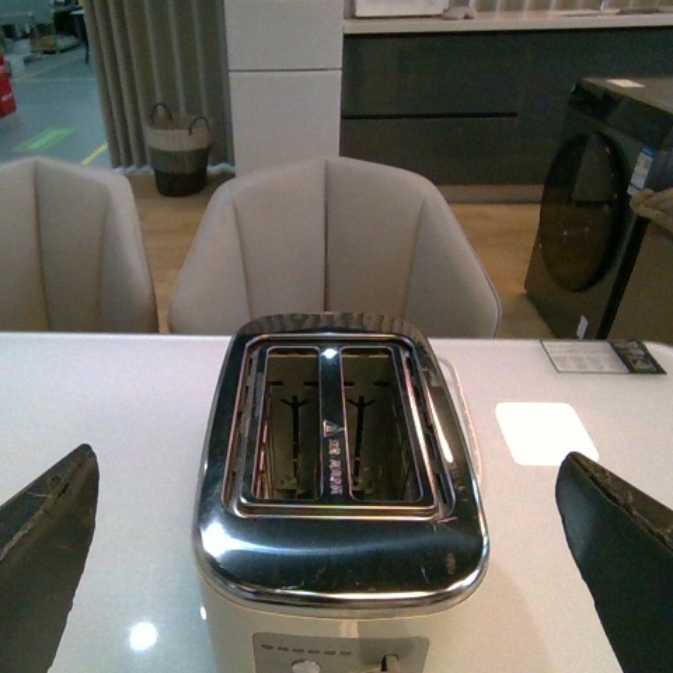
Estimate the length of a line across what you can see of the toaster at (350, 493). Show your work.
Real span ≈ 15.0 cm
Edge pixels: (198, 493), (478, 493)
Span in the image = 478 − 198 = 280 px
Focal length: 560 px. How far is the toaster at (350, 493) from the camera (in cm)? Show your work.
Distance = focal length × real span / span in the image = 560 × 15.0 / 280 = 30.0 cm
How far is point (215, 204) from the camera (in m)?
0.890
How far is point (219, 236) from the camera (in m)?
0.869
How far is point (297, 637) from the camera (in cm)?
26.1
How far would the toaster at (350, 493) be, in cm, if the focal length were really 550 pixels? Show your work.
Distance = focal length × real span / span in the image = 550 × 15.0 / 280 = 29.5 cm
